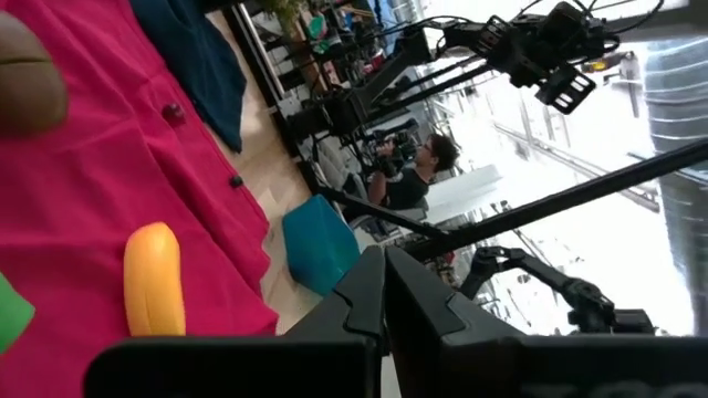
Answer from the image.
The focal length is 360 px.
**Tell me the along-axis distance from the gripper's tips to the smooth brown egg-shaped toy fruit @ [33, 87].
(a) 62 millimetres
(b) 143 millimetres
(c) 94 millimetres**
(c)

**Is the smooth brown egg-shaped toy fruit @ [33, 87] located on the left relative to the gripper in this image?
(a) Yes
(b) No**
(a)

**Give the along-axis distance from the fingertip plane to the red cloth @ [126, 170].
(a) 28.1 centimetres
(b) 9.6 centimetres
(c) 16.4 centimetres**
(c)

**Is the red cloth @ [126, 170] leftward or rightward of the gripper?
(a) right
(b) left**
(b)

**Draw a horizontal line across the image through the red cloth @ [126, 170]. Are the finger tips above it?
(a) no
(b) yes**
(a)

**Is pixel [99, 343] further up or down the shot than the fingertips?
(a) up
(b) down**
(b)

